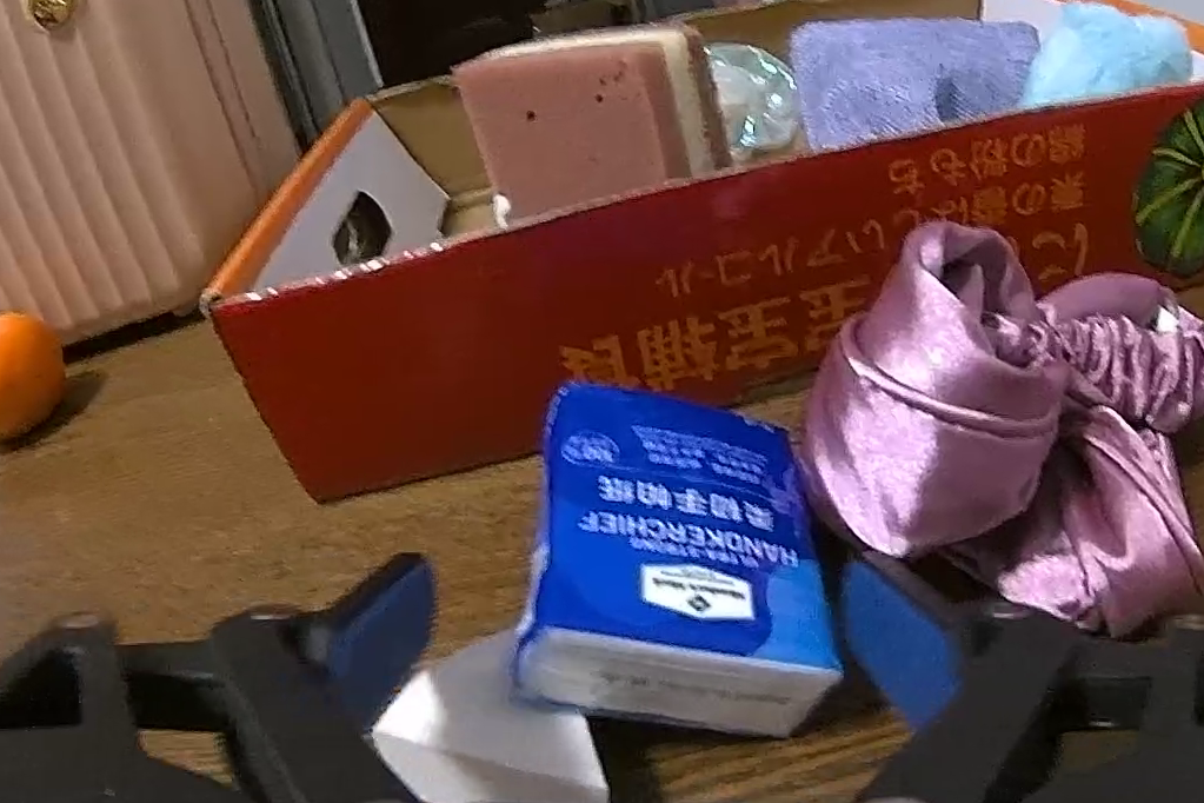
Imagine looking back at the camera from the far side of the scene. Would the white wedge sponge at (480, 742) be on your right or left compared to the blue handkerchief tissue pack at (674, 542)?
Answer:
Right.
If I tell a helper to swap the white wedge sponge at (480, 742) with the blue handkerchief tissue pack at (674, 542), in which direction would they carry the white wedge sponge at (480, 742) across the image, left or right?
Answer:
Right.
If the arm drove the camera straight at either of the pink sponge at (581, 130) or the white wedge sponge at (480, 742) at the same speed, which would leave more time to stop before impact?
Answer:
The pink sponge.
